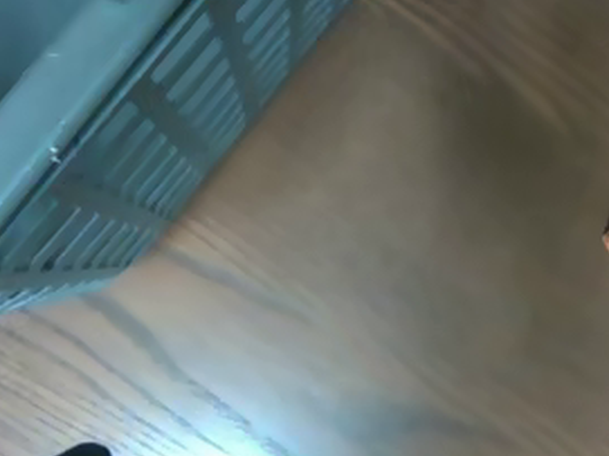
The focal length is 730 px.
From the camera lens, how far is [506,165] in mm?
436

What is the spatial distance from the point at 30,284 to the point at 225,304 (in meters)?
0.151

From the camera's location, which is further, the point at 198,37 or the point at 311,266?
the point at 311,266

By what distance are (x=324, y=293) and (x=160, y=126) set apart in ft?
0.580

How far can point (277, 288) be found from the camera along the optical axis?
437 millimetres

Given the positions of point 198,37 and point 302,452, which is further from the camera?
point 302,452

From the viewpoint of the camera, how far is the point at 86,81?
193 millimetres

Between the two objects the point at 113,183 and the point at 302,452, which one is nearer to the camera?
the point at 113,183

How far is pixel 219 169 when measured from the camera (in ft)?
1.464

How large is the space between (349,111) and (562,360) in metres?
0.199

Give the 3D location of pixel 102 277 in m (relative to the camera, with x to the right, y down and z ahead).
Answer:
(-0.098, 0.025, 0.398)

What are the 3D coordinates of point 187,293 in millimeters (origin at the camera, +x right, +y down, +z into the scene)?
(-63, 37, 440)

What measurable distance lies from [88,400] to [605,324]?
11.84 inches

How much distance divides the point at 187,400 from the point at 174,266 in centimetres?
7.6

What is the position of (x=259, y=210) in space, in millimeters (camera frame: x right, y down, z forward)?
(-24, -10, 443)

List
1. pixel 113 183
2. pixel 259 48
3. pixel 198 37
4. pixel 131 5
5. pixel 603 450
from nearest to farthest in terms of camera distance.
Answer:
pixel 131 5
pixel 198 37
pixel 113 183
pixel 259 48
pixel 603 450

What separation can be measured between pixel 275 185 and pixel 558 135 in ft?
0.578

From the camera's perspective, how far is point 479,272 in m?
0.429

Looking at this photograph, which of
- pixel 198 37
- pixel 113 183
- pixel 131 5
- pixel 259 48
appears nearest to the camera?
pixel 131 5

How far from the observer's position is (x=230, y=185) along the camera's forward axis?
446 mm

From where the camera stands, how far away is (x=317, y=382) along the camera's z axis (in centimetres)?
42.9

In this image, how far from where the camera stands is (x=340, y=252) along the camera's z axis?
437 mm

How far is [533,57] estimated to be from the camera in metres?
0.443
